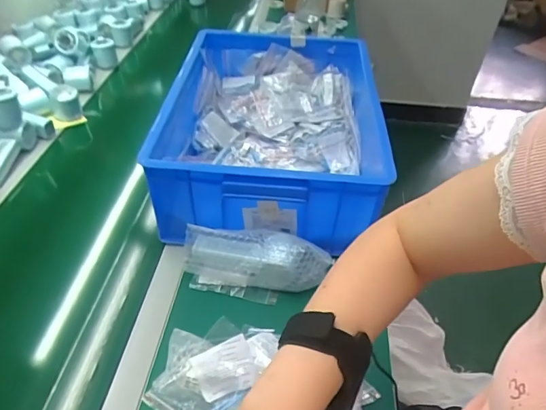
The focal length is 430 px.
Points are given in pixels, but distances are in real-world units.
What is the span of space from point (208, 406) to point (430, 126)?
85.52 inches

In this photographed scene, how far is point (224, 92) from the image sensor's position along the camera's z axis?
0.840m

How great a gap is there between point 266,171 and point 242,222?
0.110m

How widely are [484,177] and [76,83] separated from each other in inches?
36.99

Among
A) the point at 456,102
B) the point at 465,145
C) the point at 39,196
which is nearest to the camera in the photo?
the point at 39,196

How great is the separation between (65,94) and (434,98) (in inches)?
81.82

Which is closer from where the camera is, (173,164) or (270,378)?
(270,378)

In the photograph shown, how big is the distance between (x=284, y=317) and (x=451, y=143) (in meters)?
2.031

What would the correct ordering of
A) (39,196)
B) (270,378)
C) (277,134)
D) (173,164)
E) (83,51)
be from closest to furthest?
(270,378) < (173,164) < (277,134) < (39,196) < (83,51)

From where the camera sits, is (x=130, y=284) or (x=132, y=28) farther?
(x=132, y=28)

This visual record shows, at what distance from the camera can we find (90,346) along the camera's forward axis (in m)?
0.540

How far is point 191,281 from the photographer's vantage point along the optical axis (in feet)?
2.005

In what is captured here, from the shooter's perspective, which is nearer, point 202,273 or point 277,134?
point 202,273

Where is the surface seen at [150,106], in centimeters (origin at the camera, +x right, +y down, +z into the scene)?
(-46.0, -36.8, 160.3)

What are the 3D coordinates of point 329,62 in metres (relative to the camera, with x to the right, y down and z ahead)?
(0.118, -0.296, 0.889)

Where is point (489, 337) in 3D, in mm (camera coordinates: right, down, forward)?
(644, 395, 1272)

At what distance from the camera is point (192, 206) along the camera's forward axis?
609 millimetres

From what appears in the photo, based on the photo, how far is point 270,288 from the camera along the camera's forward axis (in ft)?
1.999

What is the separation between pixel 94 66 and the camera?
41.17 inches

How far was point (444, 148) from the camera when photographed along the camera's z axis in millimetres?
2284

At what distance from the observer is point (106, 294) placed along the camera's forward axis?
583 mm

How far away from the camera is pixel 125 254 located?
624 mm

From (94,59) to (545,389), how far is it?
1097 millimetres
